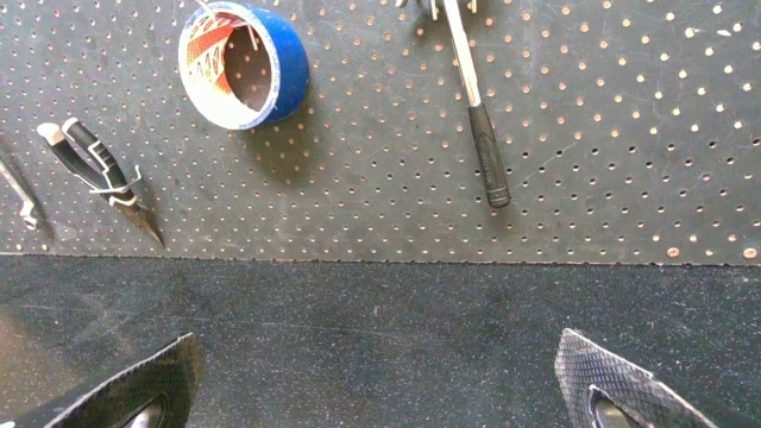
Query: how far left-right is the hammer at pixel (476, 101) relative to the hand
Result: The side offset from the fingertips to the hammer at pixel (476, 101) works out to 0.072 meters to the right.
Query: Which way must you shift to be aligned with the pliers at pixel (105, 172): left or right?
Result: Relative to the gripper, the pliers at pixel (105, 172) are on the left.
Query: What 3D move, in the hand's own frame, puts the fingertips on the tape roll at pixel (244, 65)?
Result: To touch the tape roll at pixel (244, 65), the robot must shift its gripper 0.126 meters to the left, 0.029 meters up and 0.295 meters forward.
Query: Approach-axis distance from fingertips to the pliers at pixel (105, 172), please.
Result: The along-axis distance from the fingertips to the pliers at pixel (105, 172) works out to 0.291 meters.
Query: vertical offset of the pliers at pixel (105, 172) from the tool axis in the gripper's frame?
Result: The up/down move of the end effector in its own frame that lines it up with the pliers at pixel (105, 172) is 0.073 meters down.
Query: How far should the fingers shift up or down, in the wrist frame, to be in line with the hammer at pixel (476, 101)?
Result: The up/down offset of the hammer at pixel (476, 101) from the tool axis, in the gripper's own frame, is 0.009 meters up.
